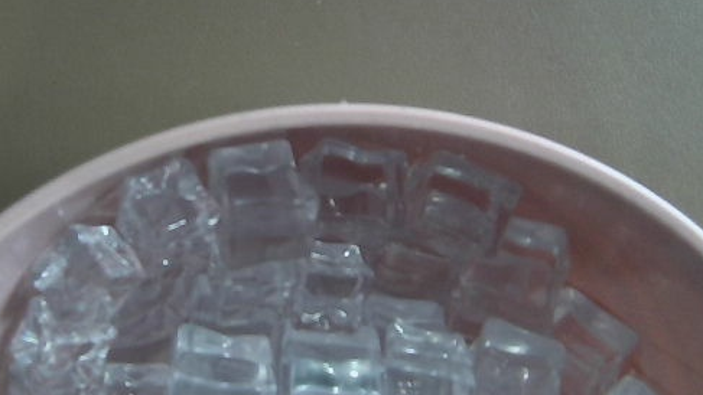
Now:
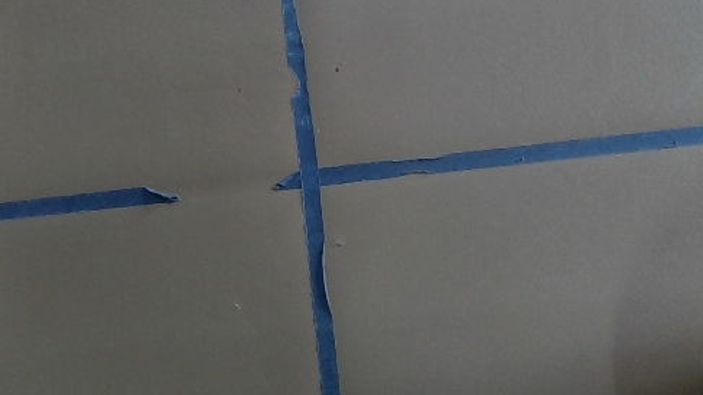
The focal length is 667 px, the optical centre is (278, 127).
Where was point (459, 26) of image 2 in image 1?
out of view
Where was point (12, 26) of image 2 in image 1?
out of view
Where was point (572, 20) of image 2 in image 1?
out of view
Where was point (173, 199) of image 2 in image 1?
out of view
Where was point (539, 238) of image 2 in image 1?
out of view
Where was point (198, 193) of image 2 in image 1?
out of view
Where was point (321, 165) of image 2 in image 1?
out of view
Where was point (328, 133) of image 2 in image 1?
out of view
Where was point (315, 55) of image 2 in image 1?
out of view
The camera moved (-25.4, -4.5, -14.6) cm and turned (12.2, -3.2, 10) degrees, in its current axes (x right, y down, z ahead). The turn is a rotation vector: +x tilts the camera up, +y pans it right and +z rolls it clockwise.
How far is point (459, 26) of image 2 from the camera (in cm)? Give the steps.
In image 1: out of view, so can't triangulate
Estimated depth: about 36.4 cm
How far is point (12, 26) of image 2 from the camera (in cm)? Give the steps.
In image 1: out of view, so can't triangulate
Estimated depth: about 37.4 cm
